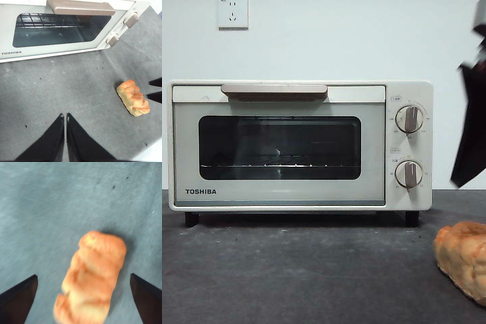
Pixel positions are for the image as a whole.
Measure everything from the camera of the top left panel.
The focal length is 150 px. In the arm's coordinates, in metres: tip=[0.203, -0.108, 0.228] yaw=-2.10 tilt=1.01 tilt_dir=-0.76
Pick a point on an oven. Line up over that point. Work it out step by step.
Oven: pixel (56, 30)
Where the gripper would land: (28, 155)
Offset right in the picture ≈ 0.032 m
Offset up in the picture ≈ 0.333 m
Picture right, in the arm's axes = (cos(yaw), sin(yaw)) = (cos(-2.10), sin(-2.10)) = (-0.505, -0.863)
Picture up, in the arm's axes = (-sin(yaw), cos(yaw)) = (0.863, -0.505)
Move = offset right * picture right + offset up * picture up = 0.032 * (-0.505, -0.863) + 0.333 * (0.863, -0.505) = (0.271, -0.196) m
Goal = tip + move = (0.203, -0.108) + (0.271, -0.196) = (0.474, -0.304) m
Distance to move = sqrt(0.271^2 + (-0.196)^2) = 0.334 m
Already lined up (within 0.02 m)? 0.334 >= 0.02, so no
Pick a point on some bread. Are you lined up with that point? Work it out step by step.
Bread: pixel (133, 97)
Where the gripper would land: (28, 155)
Offset right in the picture ≈ 0.267 m
Offset up in the picture ≈ 0.156 m
Picture right, in the arm's axes = (cos(yaw), sin(yaw)) = (cos(-2.10), sin(-2.10)) = (-0.505, -0.863)
Picture up, in the arm's axes = (-sin(yaw), cos(yaw)) = (0.863, -0.505)
Move = offset right * picture right + offset up * picture up = 0.267 * (-0.505, -0.863) + 0.156 * (0.863, -0.505) = (0.000, -0.309) m
Goal = tip + move = (0.203, -0.108) + (0.000, -0.309) = (0.203, -0.417) m
Distance to move = sqrt(0.000^2 + (-0.309)^2) = 0.309 m
Lined up (within 0.02 m)? 0.309 >= 0.02, so no
